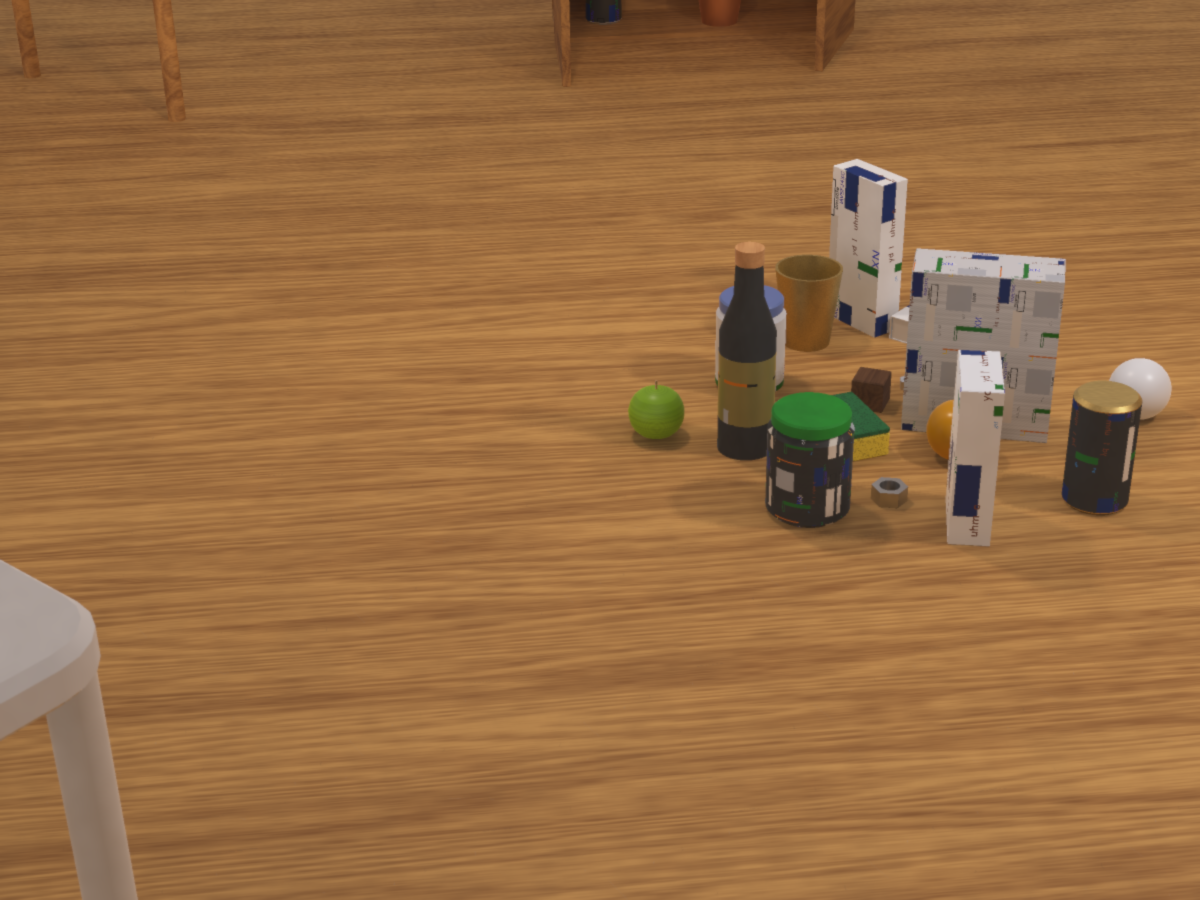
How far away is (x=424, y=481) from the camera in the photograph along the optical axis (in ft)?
6.419

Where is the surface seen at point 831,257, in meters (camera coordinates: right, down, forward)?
(0.280, -0.233, 2.263)

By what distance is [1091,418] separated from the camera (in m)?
1.826

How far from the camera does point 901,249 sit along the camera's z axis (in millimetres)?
2209

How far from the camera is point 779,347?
2088 mm

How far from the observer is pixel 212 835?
4.825 ft

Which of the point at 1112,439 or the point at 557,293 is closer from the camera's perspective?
the point at 1112,439

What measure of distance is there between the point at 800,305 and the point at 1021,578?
52.2 centimetres

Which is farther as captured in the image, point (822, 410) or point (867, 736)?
point (822, 410)

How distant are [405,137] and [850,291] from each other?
93.0 centimetres

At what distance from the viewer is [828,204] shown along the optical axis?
262.4 centimetres

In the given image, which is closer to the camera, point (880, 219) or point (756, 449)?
point (756, 449)

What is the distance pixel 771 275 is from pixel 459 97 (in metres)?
0.869

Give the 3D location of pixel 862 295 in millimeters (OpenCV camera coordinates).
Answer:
(314, -185, 2237)

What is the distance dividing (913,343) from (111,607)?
0.864 meters

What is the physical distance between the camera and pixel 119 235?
8.415ft

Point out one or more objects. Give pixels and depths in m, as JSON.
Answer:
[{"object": "nut", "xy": [889, 492], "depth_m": 1.888}, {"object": "can", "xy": [1101, 447], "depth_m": 1.834}]

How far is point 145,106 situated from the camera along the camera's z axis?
305.0 centimetres
